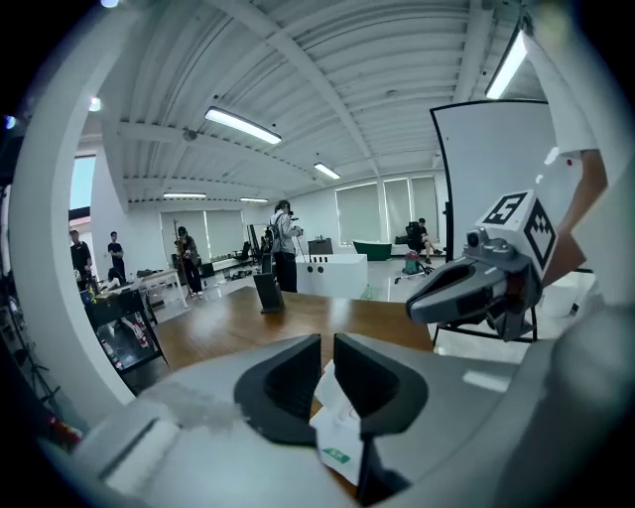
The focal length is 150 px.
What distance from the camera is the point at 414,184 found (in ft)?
11.811

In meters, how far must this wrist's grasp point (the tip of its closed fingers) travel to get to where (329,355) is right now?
0.279

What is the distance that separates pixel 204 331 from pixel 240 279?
3.795 metres

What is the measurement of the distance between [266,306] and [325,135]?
2.956 metres

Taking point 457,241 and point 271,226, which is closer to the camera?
point 457,241

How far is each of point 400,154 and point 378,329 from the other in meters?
4.031

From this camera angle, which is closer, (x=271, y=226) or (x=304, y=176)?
(x=271, y=226)

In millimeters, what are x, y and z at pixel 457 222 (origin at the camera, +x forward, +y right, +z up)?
(611, 712, 183)

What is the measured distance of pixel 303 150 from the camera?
2.684 meters

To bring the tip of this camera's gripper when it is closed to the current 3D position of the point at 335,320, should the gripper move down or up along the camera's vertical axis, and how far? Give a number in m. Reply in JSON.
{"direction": "down", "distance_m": 0.157}

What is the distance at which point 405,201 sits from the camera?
3.825 m

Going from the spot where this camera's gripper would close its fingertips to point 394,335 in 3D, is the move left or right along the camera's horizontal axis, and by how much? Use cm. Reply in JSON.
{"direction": "right", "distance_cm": 19.3}

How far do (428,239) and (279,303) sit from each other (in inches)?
160.55

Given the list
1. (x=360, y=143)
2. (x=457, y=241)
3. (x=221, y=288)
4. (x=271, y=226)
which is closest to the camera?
(x=457, y=241)

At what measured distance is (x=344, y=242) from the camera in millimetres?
4860

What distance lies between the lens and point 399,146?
8.494 ft

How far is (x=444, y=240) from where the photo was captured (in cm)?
339.6

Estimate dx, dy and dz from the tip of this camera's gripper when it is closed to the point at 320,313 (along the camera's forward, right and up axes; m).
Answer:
(0.426, -0.008, -0.152)

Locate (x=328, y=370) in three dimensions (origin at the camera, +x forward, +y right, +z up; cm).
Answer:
(27.7, 1.7, -24.2)

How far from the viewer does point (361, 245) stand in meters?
4.281

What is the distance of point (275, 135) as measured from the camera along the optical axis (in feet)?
5.723

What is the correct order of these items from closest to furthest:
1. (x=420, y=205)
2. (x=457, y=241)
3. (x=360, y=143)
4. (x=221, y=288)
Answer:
(x=457, y=241)
(x=360, y=143)
(x=221, y=288)
(x=420, y=205)

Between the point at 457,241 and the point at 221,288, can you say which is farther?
the point at 221,288

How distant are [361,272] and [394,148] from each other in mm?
2843

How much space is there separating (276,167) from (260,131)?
1.400 metres

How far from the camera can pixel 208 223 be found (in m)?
4.259

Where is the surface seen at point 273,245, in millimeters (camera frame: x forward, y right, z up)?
(1898, -622, 160)
